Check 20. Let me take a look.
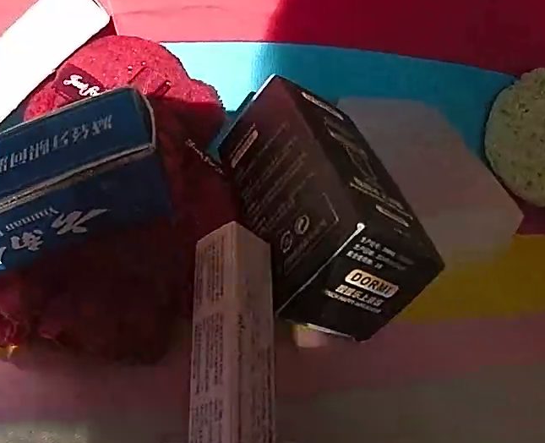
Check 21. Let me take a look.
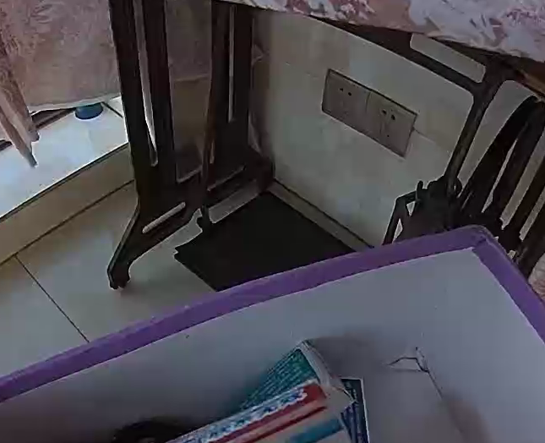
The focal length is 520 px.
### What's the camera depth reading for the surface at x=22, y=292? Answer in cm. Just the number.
81.4

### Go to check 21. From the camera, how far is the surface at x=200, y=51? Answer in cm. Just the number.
72.0

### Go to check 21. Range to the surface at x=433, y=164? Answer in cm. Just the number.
74.7

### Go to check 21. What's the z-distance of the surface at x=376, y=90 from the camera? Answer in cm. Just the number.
76.0

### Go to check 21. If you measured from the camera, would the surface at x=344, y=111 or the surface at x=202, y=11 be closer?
surface at x=202, y=11

